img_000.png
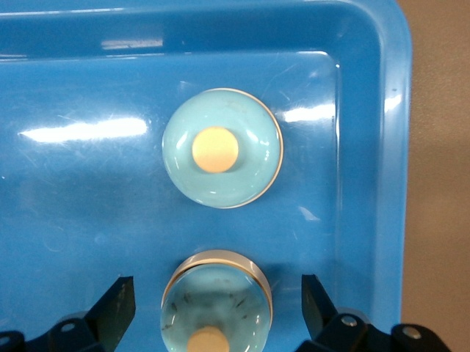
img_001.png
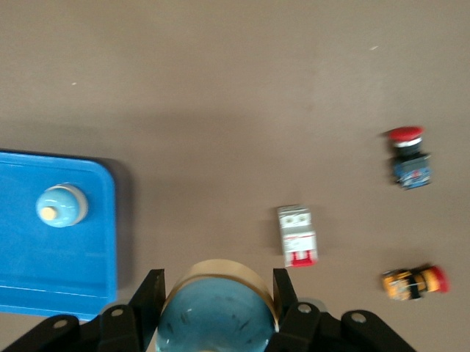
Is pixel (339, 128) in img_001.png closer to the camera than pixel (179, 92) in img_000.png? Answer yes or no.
no
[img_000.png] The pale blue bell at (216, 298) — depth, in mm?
139
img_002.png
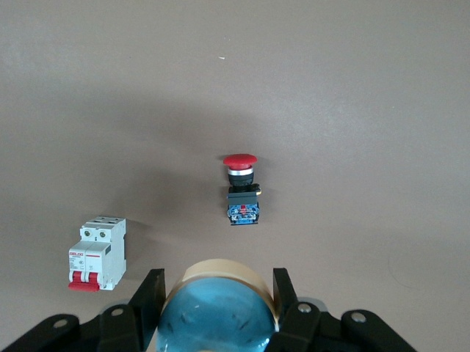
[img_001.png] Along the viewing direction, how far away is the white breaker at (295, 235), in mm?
361
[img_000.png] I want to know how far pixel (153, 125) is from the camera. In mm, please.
165
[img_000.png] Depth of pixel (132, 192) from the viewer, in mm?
170
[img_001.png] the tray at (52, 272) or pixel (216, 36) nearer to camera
pixel (216, 36)
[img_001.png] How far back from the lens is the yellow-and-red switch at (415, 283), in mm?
408
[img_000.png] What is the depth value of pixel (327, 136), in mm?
160
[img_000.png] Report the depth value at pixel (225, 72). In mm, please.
159
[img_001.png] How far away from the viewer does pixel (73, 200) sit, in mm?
408
